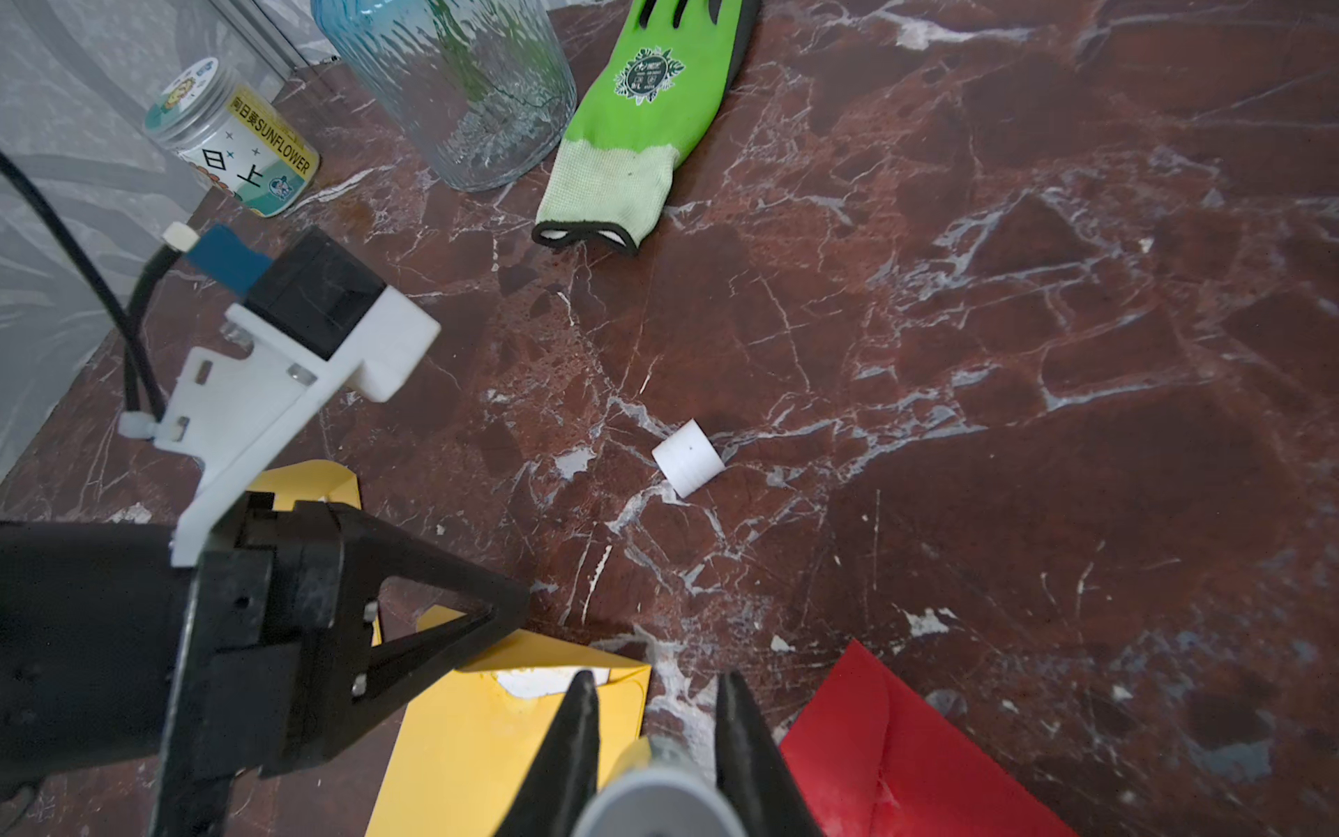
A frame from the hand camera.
Input: In terms of distance to the camera, which is greater: the red envelope at pixel (890, 771) or the yellow paper envelope at pixel (471, 730)?
Output: yellow paper envelope
Input: Determine the physical width of the small white plastic cap at pixel (690, 463). [cm]
Output: 2.2
Input: Looking at this photo, what's the depth of the small white plastic cap at pixel (690, 463) (cm)?
Output: 19.0
Input: Let me check the distance from the red envelope at pixel (890, 771) to the small white plastic cap at pixel (690, 463). [cm]
Output: 11.4
